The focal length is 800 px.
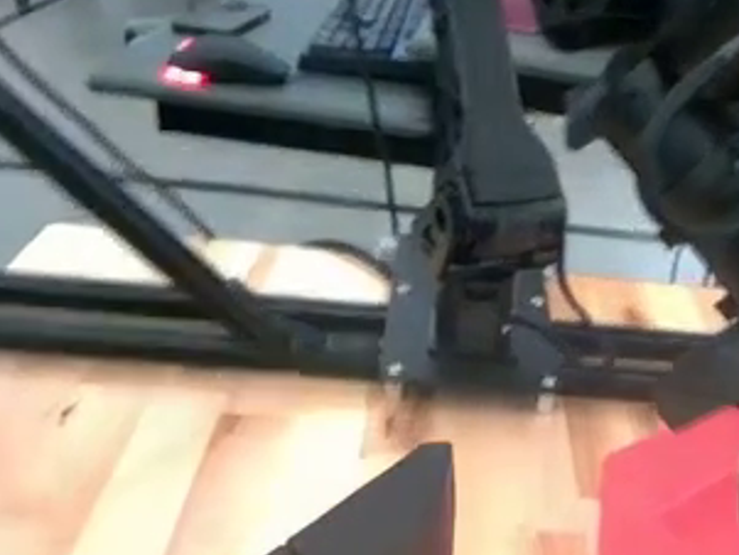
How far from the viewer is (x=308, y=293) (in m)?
0.661

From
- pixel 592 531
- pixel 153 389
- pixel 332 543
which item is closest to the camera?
pixel 332 543

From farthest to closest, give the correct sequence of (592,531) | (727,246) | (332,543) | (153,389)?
(153,389)
(592,531)
(727,246)
(332,543)

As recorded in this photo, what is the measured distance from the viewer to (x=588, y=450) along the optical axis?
0.509m

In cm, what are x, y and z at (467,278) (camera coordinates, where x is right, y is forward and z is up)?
(6.8, 53.7, -0.1)

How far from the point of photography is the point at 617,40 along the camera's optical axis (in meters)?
0.332

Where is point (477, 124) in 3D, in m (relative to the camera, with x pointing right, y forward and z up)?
(0.069, 0.498, 0.094)

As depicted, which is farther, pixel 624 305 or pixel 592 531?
pixel 624 305

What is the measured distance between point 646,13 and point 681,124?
4.7 cm

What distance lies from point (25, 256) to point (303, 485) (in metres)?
0.337

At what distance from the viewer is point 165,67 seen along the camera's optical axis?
90.8 cm

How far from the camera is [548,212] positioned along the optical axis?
0.500 meters

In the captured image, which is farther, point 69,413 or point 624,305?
point 624,305

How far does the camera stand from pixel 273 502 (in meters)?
0.469

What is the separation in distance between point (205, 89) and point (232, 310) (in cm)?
39.7

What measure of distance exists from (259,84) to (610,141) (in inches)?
24.21

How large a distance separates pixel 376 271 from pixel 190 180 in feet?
7.608

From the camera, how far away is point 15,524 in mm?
456

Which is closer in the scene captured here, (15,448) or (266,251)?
(15,448)

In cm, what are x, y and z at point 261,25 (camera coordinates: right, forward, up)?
(-12.7, 108.4, 31.7)

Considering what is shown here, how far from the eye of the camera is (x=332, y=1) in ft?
4.007

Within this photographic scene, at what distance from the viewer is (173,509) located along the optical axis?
464 millimetres
